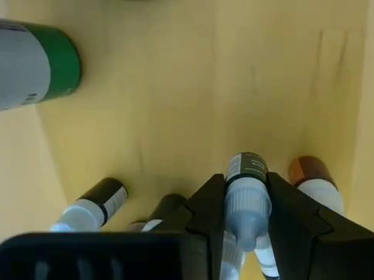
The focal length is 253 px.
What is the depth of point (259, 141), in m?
0.12
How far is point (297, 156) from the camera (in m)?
0.12
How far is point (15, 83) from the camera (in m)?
0.09
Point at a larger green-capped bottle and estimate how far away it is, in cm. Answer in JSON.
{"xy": [26, 58], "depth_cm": 9.6}
